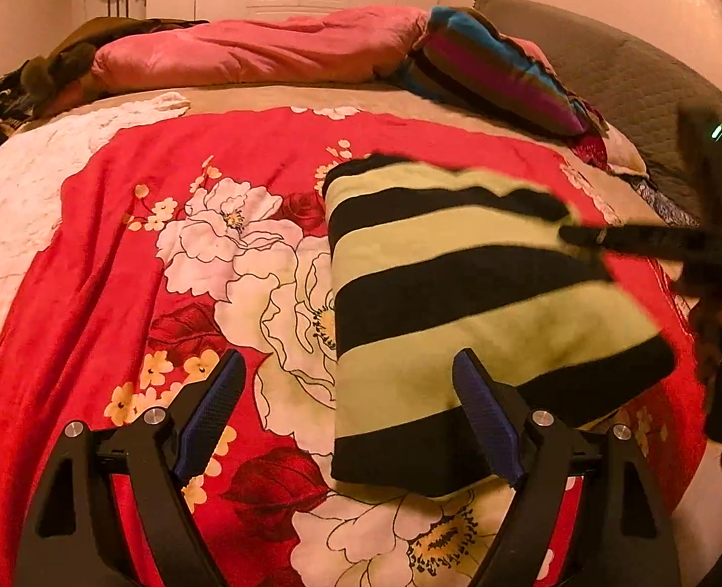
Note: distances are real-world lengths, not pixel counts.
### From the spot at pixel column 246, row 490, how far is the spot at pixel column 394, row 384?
approximately 9.6 cm

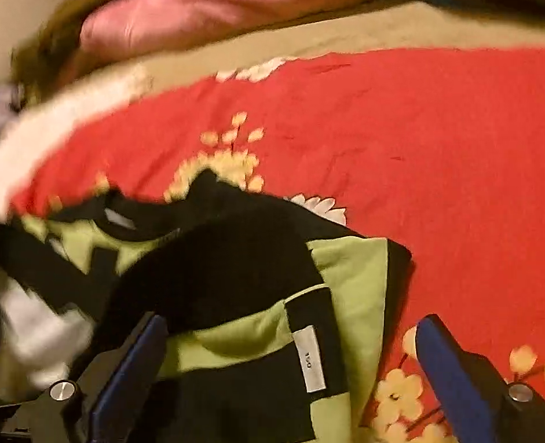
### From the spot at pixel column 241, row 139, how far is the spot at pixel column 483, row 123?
approximately 22.7 cm

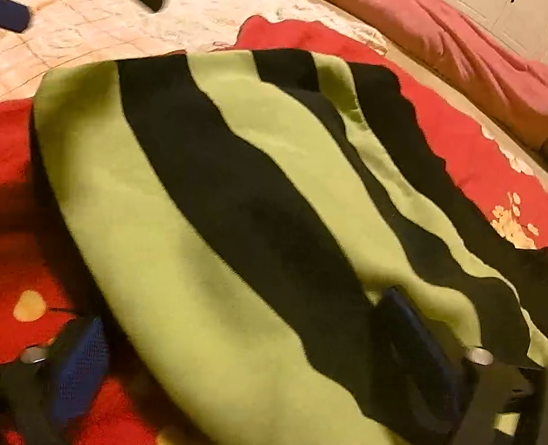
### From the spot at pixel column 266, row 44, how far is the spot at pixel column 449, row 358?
approximately 26.9 cm

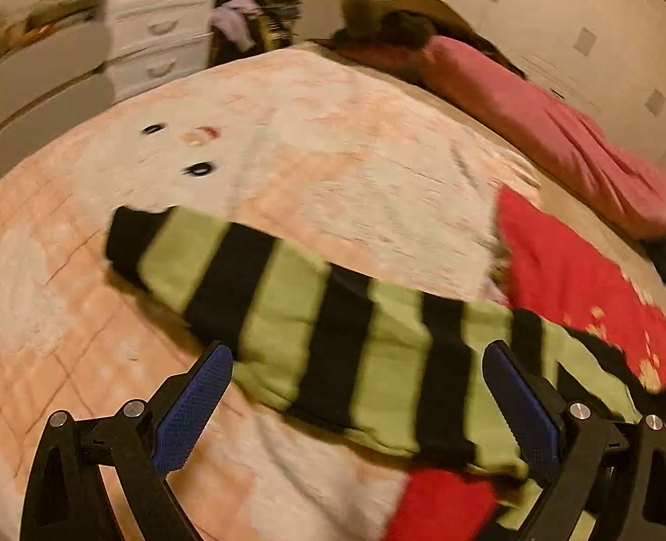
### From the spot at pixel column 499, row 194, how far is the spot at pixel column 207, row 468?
approximately 47.6 cm

